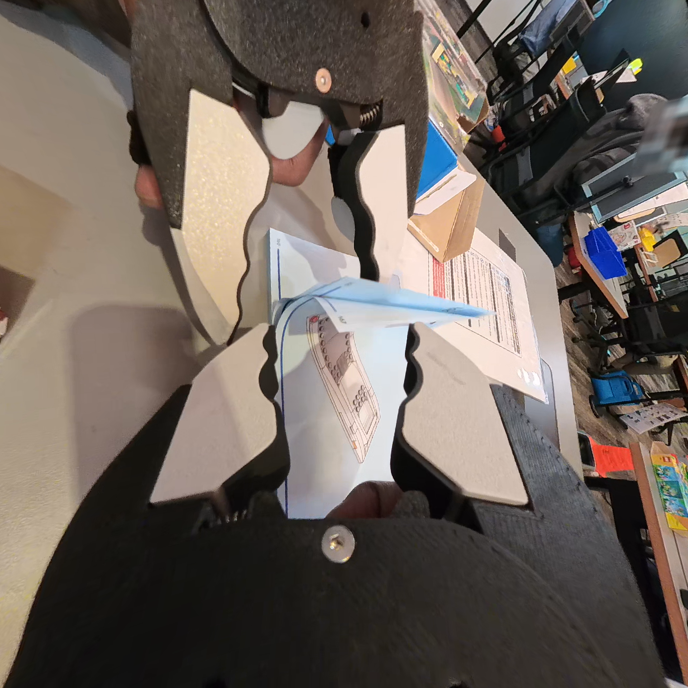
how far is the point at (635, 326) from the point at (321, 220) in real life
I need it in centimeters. 411.0 centimeters
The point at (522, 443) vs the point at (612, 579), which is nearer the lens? The point at (612, 579)
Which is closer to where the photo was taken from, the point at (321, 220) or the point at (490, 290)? The point at (321, 220)
